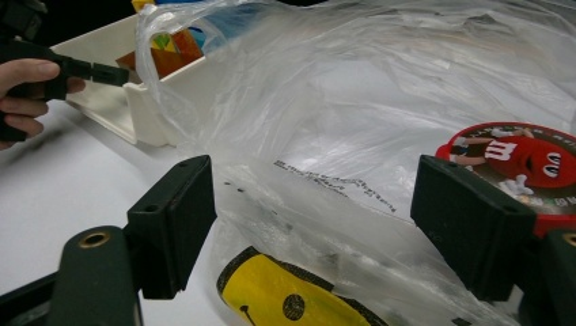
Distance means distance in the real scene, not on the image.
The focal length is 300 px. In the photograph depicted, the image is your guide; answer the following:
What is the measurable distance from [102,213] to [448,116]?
32.3 centimetres

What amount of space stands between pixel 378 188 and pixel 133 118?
9.11 inches

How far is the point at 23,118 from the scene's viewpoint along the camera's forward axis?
1.057ft

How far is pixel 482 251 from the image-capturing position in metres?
0.07

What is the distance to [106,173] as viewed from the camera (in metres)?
0.30

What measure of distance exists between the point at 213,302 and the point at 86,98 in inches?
16.13

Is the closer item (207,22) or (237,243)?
(237,243)

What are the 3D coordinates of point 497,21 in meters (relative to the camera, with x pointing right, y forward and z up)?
(0.143, 0.198, 0.096)

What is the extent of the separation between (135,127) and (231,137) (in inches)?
4.49

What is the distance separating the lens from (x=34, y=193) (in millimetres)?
299

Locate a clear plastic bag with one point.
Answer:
[353,102]

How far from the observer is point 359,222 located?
0.471 ft

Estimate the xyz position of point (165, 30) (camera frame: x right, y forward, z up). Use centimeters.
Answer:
(-8.2, 19.7, 8.9)

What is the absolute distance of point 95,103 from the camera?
43.5cm

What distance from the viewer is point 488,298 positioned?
74 millimetres

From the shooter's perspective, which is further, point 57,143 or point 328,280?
point 57,143

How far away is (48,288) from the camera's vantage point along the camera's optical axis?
0.06 m

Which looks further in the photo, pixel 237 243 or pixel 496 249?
pixel 237 243
